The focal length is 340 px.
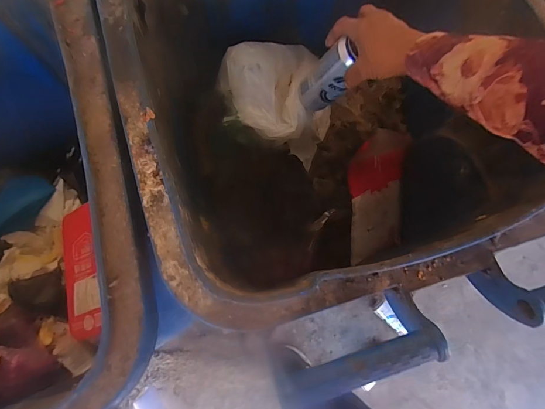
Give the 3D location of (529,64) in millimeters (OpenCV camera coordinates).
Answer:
(216, -118, 286)

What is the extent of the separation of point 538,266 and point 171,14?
144.4 centimetres

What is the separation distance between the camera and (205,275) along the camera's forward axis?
0.327 meters

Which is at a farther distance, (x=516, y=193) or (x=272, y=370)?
(x=272, y=370)

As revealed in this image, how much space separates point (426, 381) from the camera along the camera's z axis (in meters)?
1.240

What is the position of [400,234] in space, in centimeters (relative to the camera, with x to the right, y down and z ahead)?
(33.1, 7.8, 87.9)

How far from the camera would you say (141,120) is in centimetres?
37.9

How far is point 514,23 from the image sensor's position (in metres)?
0.459

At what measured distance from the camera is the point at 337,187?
75.4 centimetres

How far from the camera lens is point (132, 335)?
1.018 ft

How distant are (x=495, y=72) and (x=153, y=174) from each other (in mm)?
344

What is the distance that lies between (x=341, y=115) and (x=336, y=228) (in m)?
0.248

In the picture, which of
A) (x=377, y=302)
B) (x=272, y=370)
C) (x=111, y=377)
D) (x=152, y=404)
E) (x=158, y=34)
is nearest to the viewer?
(x=111, y=377)

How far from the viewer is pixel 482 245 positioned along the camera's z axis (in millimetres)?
347

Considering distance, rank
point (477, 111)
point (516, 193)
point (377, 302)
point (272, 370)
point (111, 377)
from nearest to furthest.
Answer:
point (111, 377) → point (477, 111) → point (516, 193) → point (272, 370) → point (377, 302)

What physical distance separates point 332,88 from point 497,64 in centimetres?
25.0

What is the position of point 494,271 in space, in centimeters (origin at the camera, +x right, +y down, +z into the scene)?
(22.5, 6.8, 34.4)

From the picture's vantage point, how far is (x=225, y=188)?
0.809 metres

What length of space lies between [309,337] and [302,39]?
956mm

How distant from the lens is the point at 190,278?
32.9cm

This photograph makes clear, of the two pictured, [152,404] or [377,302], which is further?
[377,302]

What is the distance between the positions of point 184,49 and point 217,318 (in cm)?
53.7

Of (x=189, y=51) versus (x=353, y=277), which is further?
(x=189, y=51)
